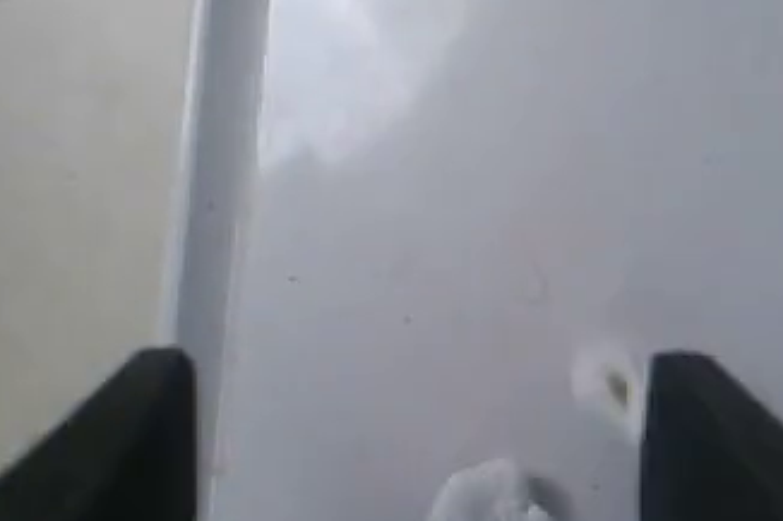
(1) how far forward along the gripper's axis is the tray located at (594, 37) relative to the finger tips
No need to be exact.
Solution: The gripper's remaining advance to be level with the tray located at (594, 37) is 18 cm.
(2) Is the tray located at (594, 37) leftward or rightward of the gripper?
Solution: The side of the gripper that the tray located at (594, 37) is on is the right.
